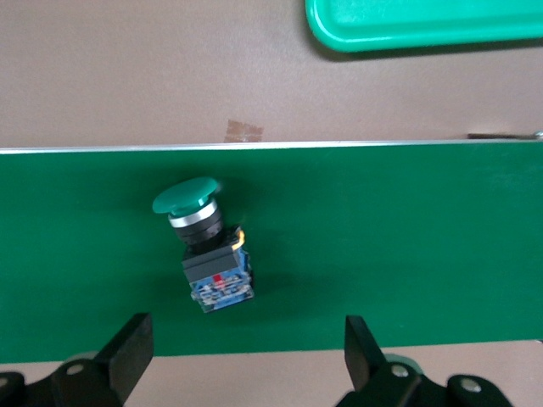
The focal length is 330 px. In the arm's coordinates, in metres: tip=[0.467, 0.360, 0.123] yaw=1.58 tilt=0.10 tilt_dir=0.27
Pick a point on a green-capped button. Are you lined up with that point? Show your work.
Green-capped button: at (181, 199)
Going straight down, the gripper lands at: (253, 292)
Offset right in the image ≈ -0.038 m
Offset up in the image ≈ 0.056 m
Image right, in the arm's axes = (cos(yaw), sin(yaw)) = (cos(1.58), sin(1.58)) = (-0.009, 1.000)
Image up, in the arm's axes = (-sin(yaw), cos(yaw)) = (-1.000, -0.009)
Move = offset right · image right + offset up · image up = -0.038 · (-0.009, 1.000) + 0.056 · (-1.000, -0.009) = (-0.056, -0.039) m
New position = tip + move = (0.467, 0.360) + (-0.056, -0.039) = (0.411, 0.321) m
Distance to move = √((-0.056)² + (-0.039)²) = 0.068 m
Lined up (within 0.02 m)? 0.068 ≥ 0.02, so no
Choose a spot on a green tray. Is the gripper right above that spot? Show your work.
Green tray: at (349, 25)
Going straight down, the gripper lands at: (253, 292)
Offset right in the image ≈ 0.077 m
Offset up in the image ≈ 0.172 m
Image right, in the arm's axes = (cos(yaw), sin(yaw)) = (cos(1.58), sin(1.58)) = (-0.009, 1.000)
Image up, in the arm's axes = (-sin(yaw), cos(yaw)) = (-1.000, -0.009)
Move = offset right · image right + offset up · image up = 0.077 · (-0.009, 1.000) + 0.172 · (-1.000, -0.009) = (-0.173, 0.075) m
New position = tip + move = (0.467, 0.360) + (-0.173, 0.075) = (0.294, 0.435) m
Distance to move = √((-0.173)² + 0.075²) = 0.189 m
Lined up (within 0.02 m)? 0.189 ≥ 0.02, so no
